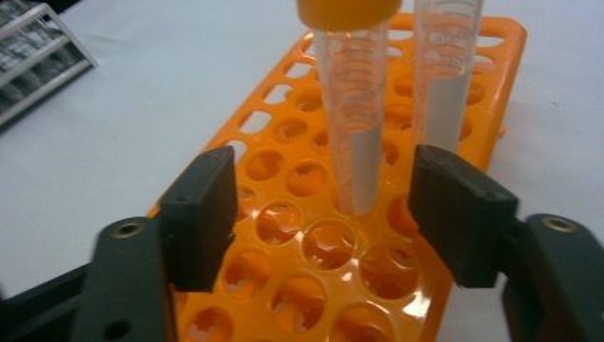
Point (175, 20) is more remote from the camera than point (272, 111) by 232 millimeters.
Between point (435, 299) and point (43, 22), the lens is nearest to point (435, 299).
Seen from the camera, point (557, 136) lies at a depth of 170 millimeters.
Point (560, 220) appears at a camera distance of 66 millimeters.
